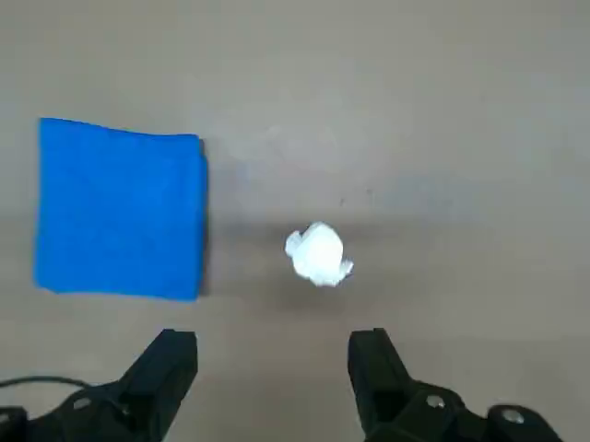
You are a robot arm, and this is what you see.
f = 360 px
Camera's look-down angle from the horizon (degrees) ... 84
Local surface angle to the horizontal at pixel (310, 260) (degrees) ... 10
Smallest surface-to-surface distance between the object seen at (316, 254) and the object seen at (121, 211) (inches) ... 3.6
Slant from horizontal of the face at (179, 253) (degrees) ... 4
